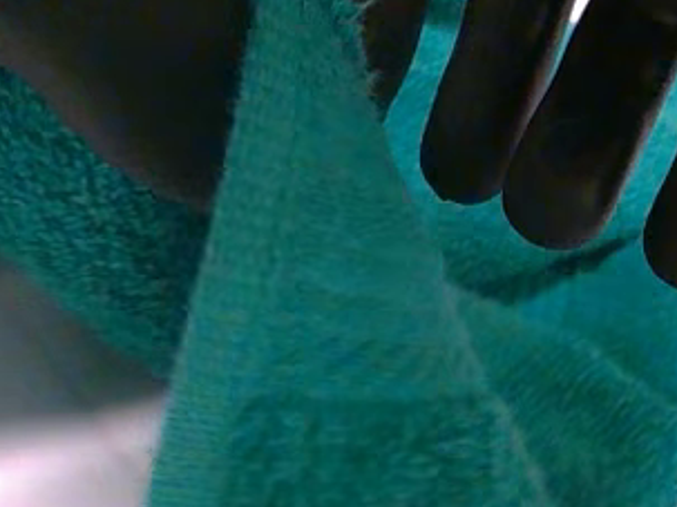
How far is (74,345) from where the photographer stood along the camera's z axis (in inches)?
10.58

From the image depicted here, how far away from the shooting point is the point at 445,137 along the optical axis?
0.142 meters

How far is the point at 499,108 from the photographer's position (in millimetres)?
138

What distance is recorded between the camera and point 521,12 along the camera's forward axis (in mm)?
133

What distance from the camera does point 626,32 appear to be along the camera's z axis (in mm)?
119
